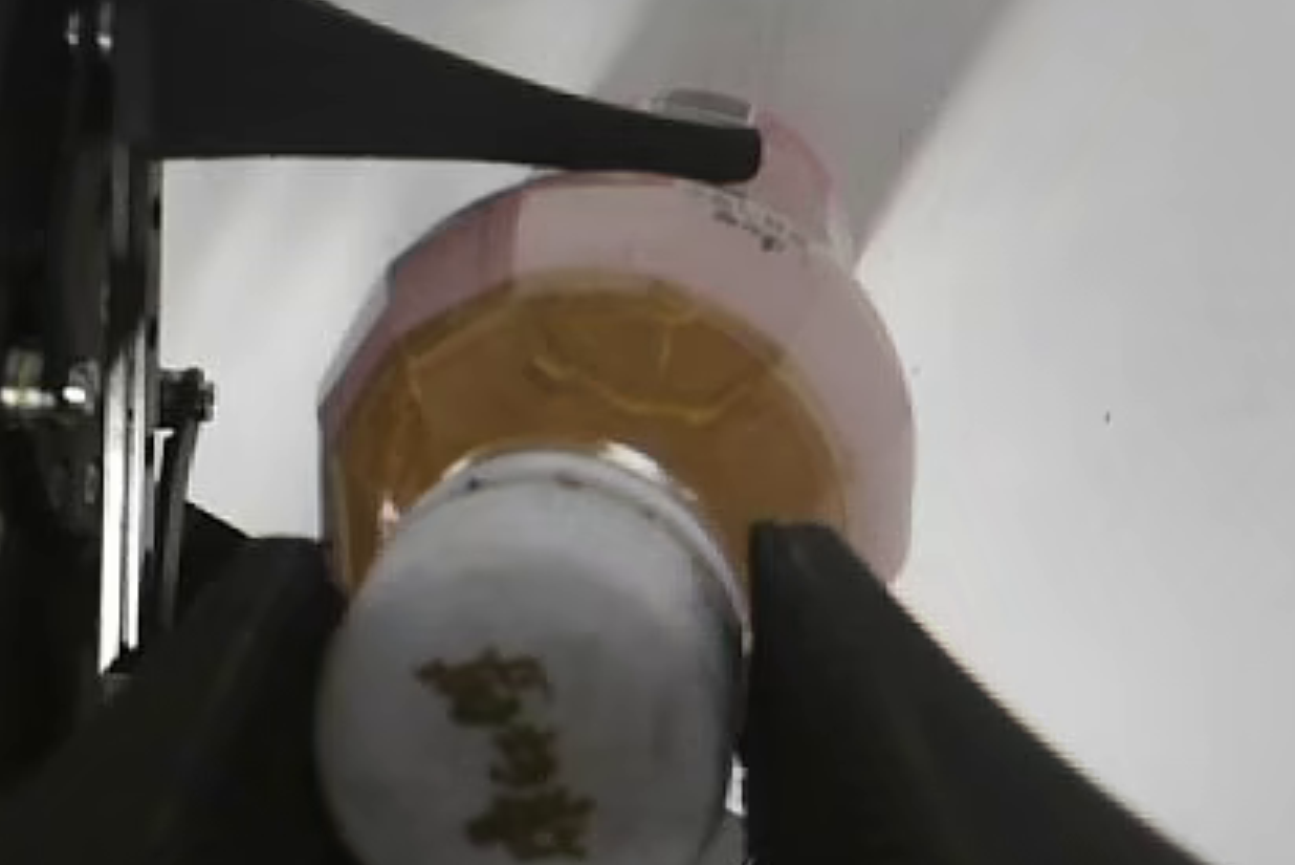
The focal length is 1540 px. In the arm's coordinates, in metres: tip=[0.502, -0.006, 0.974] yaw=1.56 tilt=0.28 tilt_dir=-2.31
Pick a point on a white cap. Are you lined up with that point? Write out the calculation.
White cap: pixel (535, 655)
Where the gripper would land: (539, 647)
Offset right in the image ≈ 0.004 m
Offset up in the image ≈ 0.009 m
Image right, in the arm's axes = (cos(yaw), sin(yaw)) = (cos(1.56), sin(1.56)) = (0.011, 1.000)
Image up, in the arm's axes = (-sin(yaw), cos(yaw)) = (-1.000, 0.011)
Move = offset right × image right + offset up × image up = 0.004 × (0.011, 1.000) + 0.009 × (-1.000, 0.011) = (-0.009, 0.004) m
Target = tip + move = (0.502, -0.006) + (-0.009, 0.004) = (0.493, -0.002) m
Distance to move = √((-0.009)² + 0.004²) = 0.010 m
Lined up (within 0.02 m)? 0.010 < 0.02, so yes
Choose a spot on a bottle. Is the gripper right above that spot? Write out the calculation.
Bottle: pixel (614, 372)
Where the gripper would land: (539, 647)
Offset right in the image ≈ 0.003 m
Offset up in the image ≈ 0.016 m
Image right, in the arm's axes = (cos(yaw), sin(yaw)) = (cos(1.56), sin(1.56)) = (0.011, 1.000)
Image up, in the arm's axes = (-sin(yaw), cos(yaw)) = (-1.000, 0.011)
Move = offset right × image right + offset up × image up = 0.003 × (0.011, 1.000) + 0.016 × (-1.000, 0.011) = (-0.016, 0.003) m
Target = tip + move = (0.502, -0.006) + (-0.016, 0.003) = (0.486, -0.003) m
Distance to move = √((-0.016)² + 0.003²) = 0.016 m
Lined up (within 0.02 m)? 0.016 < 0.02, so yes
